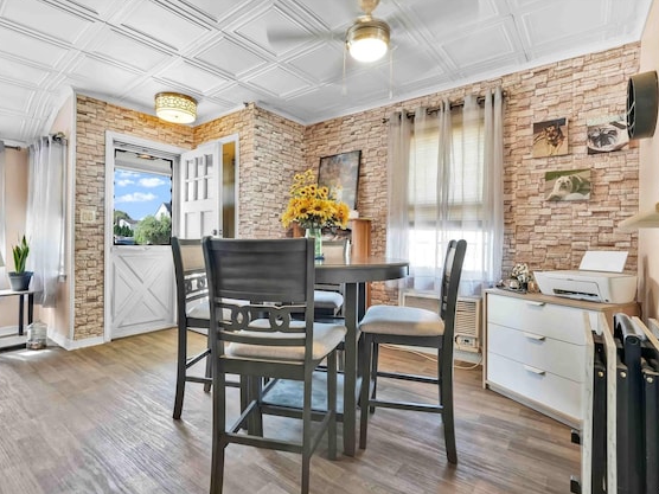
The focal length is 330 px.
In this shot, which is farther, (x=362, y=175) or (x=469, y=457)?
(x=362, y=175)

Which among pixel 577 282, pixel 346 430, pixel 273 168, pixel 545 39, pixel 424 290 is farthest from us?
pixel 273 168

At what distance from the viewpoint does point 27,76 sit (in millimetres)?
2948

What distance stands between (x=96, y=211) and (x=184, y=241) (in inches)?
82.1

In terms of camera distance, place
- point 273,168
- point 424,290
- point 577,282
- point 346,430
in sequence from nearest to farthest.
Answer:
1. point 346,430
2. point 577,282
3. point 424,290
4. point 273,168

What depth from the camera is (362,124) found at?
3.82 metres

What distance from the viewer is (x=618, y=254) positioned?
2.25 metres

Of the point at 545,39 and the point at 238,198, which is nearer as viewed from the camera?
the point at 545,39

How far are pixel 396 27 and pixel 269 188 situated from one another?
2138 millimetres

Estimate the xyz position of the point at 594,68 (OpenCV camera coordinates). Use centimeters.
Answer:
(201, -136, 256)

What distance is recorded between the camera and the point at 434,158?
10.7 ft

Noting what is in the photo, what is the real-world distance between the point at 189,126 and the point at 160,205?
3.70 feet

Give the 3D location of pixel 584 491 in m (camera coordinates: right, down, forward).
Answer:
(0.78, 0.74, 1.03)

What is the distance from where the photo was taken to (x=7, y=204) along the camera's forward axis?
164 inches

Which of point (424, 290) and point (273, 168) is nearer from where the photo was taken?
point (424, 290)

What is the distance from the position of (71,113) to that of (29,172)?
166cm

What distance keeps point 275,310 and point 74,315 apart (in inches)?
126

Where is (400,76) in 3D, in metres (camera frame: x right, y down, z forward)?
(0.65, -1.59, 3.10)

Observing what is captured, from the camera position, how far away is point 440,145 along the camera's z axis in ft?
10.4

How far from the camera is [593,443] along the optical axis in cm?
103

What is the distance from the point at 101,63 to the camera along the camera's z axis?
2.81 metres

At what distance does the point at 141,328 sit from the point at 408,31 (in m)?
4.07

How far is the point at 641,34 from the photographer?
2337 mm
